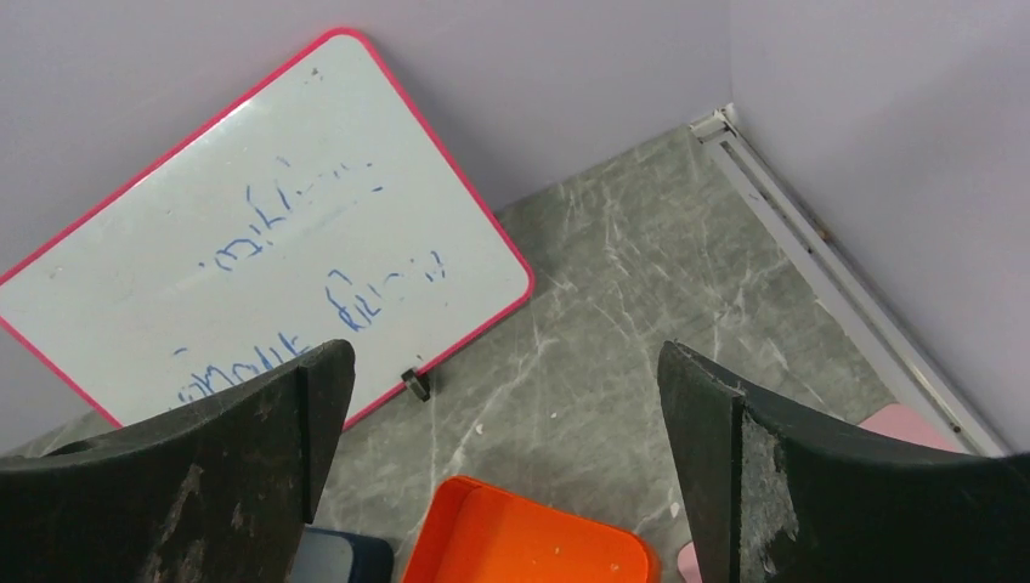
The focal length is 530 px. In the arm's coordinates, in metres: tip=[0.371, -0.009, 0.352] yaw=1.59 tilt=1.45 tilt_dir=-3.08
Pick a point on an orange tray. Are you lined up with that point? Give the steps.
Orange tray: pixel (498, 539)
Going straight down, the gripper lands at: (657, 530)
Offset right in the image ≈ -0.137 m
Offset up in the image ≈ -0.002 m
Image right, in the arm's axes = (cos(yaw), sin(yaw)) = (cos(1.59), sin(1.59)) = (-0.019, 1.000)
Image up, in the arm's axes = (-sin(yaw), cos(yaw)) = (-1.000, -0.019)
Move = offset right × image right + offset up × image up = -0.137 × (-0.019, 1.000) + (-0.002) × (-1.000, -0.019) = (0.005, -0.137) m
New position = tip + move = (0.371, -0.009) + (0.005, -0.137) = (0.376, -0.146) m
Length of the move = √(0.005² + (-0.137)²) = 0.137 m
Lined up (within 0.02 m)? 0.137 ≥ 0.02, so no
